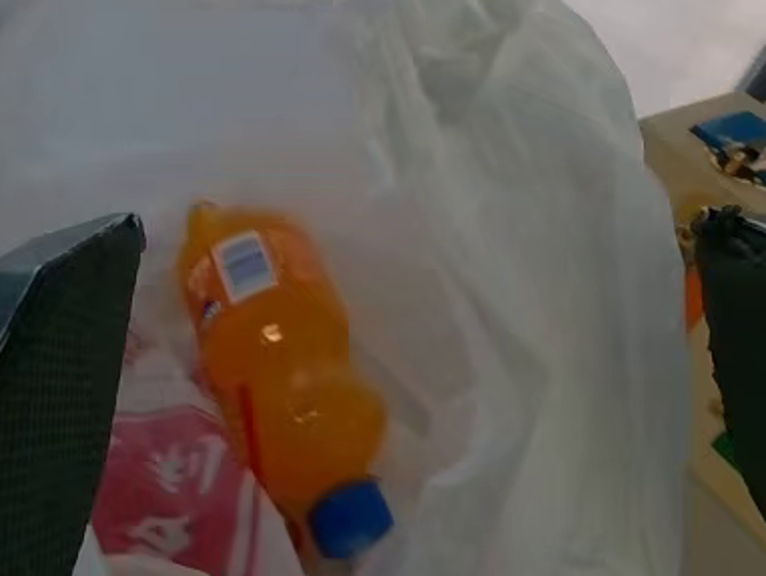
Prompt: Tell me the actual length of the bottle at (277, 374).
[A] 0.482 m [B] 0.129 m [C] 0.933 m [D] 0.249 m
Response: B

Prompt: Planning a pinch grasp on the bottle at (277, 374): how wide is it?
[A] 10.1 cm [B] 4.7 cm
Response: B

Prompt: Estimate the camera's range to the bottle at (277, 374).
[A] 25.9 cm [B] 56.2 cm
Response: A

